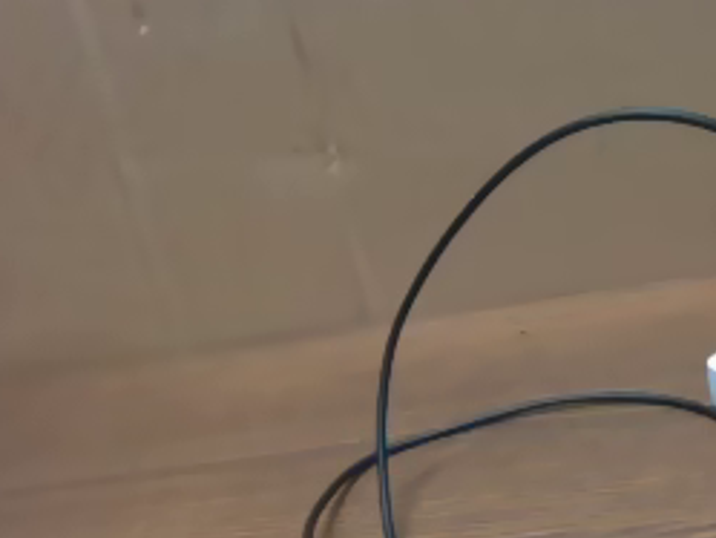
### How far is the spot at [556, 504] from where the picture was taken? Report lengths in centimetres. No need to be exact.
about 41 centimetres

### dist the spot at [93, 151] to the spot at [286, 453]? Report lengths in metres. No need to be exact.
about 0.27 metres

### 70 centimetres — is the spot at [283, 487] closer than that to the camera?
yes

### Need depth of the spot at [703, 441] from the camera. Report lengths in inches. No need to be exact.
about 17 inches

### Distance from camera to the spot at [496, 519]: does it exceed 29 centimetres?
yes

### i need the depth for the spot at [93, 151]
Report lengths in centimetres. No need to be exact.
about 66 centimetres

